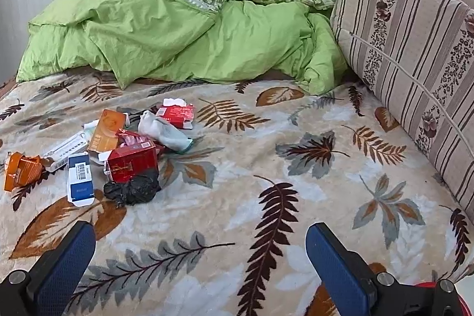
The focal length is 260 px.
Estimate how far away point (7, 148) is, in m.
0.441
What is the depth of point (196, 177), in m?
0.401
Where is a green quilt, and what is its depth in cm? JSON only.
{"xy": [176, 20], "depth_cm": 67.3}
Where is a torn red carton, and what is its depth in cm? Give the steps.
Pixel: (127, 160)
Edge pixels: (108, 169), (156, 152)
Size in pixels = √((156 − 108)² + (169 − 152)²) = 51 px
Physical size ≈ 7.9 cm
Depth = focal length × physical size / size in pixels = 260 × 7.9 / 51 = 40.3 cm
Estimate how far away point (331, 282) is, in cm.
7.9
